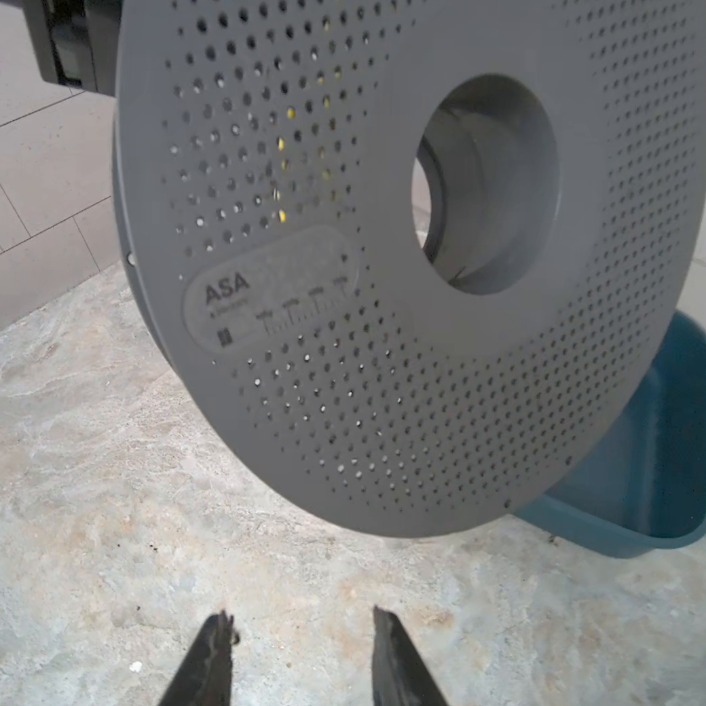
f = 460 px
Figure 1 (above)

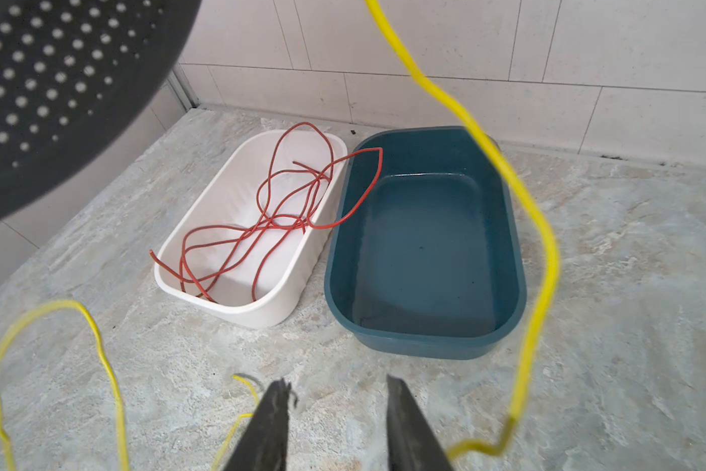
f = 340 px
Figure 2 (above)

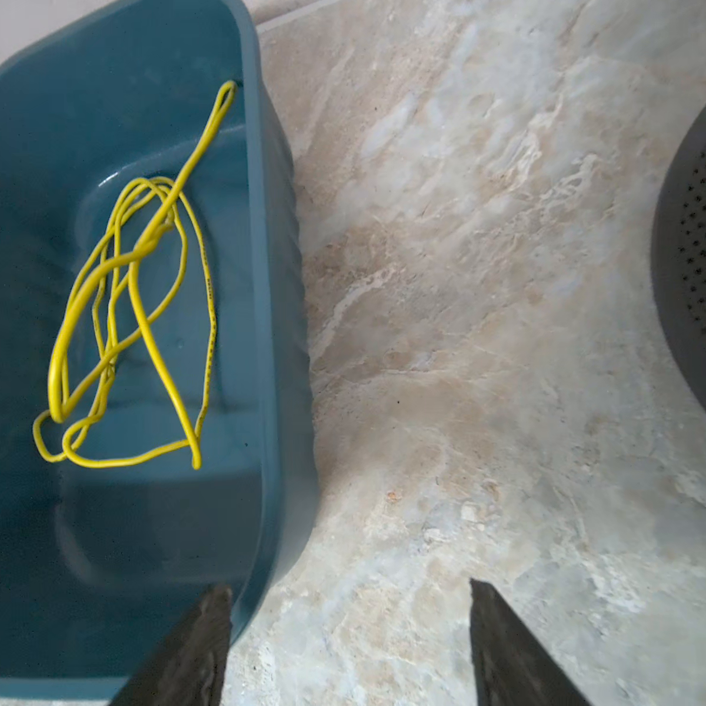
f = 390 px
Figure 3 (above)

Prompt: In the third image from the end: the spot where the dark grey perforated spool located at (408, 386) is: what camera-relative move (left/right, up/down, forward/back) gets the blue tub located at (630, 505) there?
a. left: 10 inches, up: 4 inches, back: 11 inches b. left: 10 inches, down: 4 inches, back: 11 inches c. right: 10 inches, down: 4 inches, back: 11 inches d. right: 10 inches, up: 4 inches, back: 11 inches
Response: a

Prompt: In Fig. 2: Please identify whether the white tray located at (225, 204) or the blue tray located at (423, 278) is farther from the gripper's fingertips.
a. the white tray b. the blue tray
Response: a

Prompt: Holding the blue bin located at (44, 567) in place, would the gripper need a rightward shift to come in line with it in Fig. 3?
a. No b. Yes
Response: a

